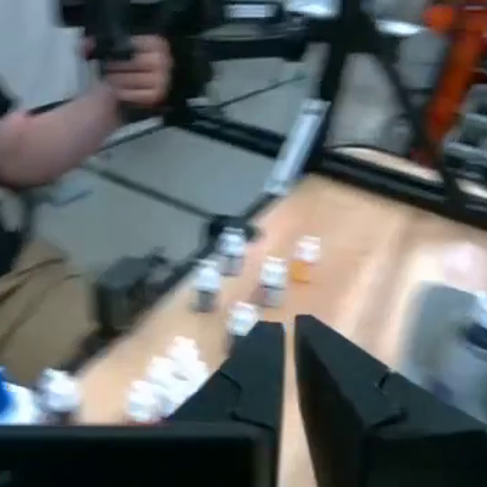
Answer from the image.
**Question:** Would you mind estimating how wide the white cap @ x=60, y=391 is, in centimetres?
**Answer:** 2.2 centimetres

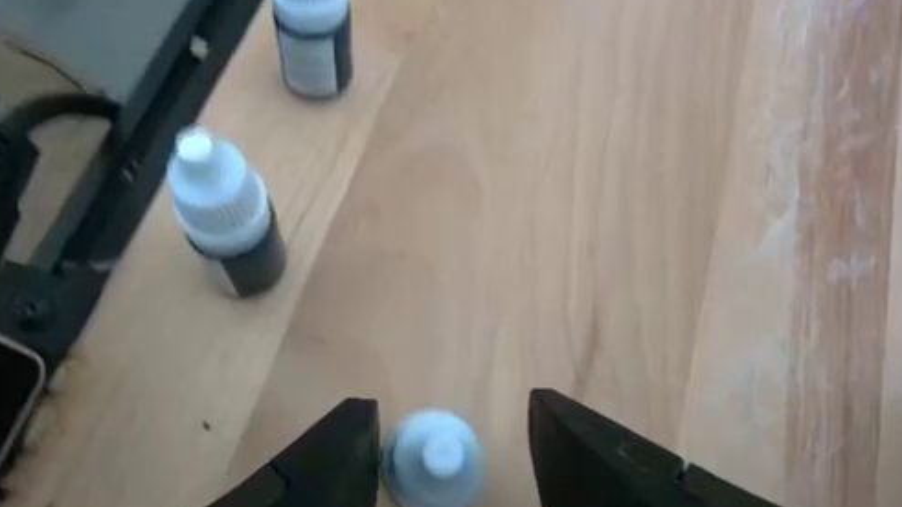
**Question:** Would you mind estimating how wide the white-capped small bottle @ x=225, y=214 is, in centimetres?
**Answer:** 1.7 centimetres

